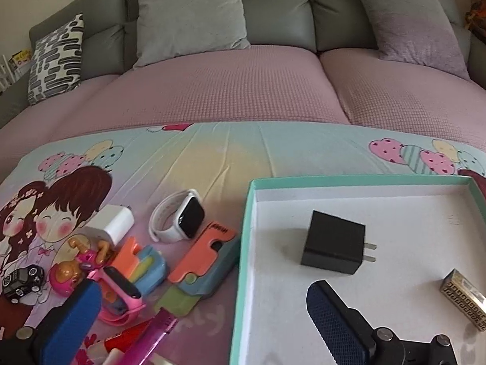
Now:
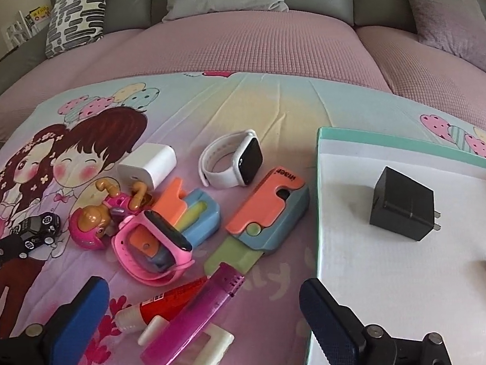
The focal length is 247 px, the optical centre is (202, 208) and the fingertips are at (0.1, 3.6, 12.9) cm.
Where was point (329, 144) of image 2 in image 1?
[263, 193]
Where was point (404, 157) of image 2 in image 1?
[344, 193]
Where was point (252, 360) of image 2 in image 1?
out of view
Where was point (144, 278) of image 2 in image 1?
[108, 319]
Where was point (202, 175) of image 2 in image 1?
[152, 233]
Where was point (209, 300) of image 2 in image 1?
[150, 337]
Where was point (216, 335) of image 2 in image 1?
[158, 364]
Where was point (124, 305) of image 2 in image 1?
[95, 340]
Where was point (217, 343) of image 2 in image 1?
out of view
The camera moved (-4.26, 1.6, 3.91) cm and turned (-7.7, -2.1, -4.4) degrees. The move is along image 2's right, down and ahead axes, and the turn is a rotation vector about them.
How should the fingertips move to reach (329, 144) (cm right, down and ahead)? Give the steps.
Match in image 1: (263, 193)
Lens distortion: too large to triangulate
Estimated depth ≈ 20.0 cm
Right of the camera ≈ 11.7 cm
Down from the camera ≈ -5.9 cm
Offset = (right, down, depth) − fingertips = (11.7, -5.9, 20.0) − (0.1, 3.6, 12.9) = (11.6, -9.5, 7.1) cm
Between the fingers? no
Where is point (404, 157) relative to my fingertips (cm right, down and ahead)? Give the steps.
Match in image 1: (344, 193)
Lens distortion: too large to triangulate
Estimated depth ≈ 17.7 cm
Right of the camera ≈ 19.9 cm
Down from the camera ≈ -5.0 cm
Offset = (right, down, depth) − fingertips = (19.9, -5.0, 17.7) − (0.1, 3.6, 12.9) = (19.8, -8.6, 4.8) cm
Between the fingers? no
